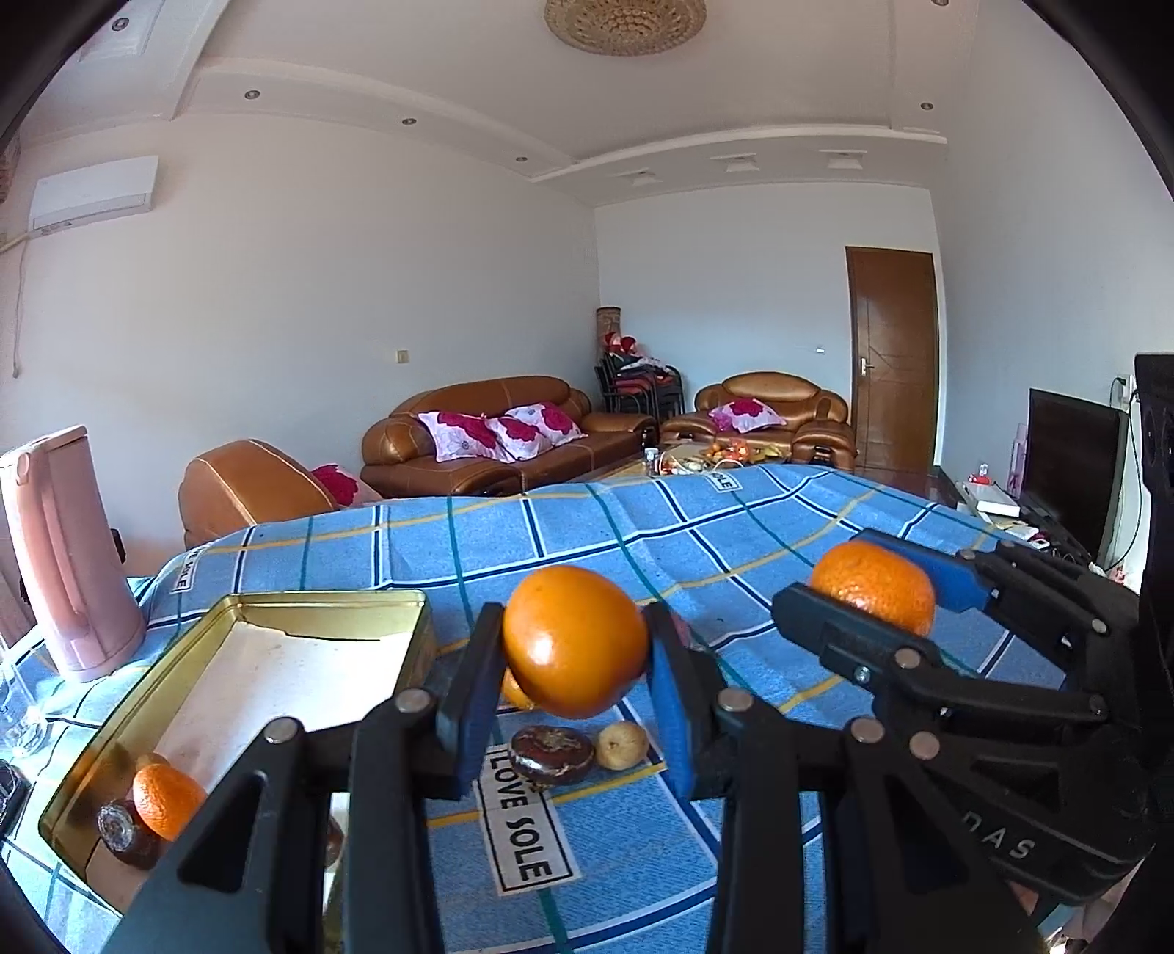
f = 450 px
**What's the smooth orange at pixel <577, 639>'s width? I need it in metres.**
0.035 m

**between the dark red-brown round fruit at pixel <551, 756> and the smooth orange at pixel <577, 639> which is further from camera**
the dark red-brown round fruit

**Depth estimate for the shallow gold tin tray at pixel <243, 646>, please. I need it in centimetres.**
27.7 cm

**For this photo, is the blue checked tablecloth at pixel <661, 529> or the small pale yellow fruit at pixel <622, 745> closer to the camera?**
the small pale yellow fruit

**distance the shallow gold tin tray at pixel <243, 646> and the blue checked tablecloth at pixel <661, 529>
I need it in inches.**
15.8 in

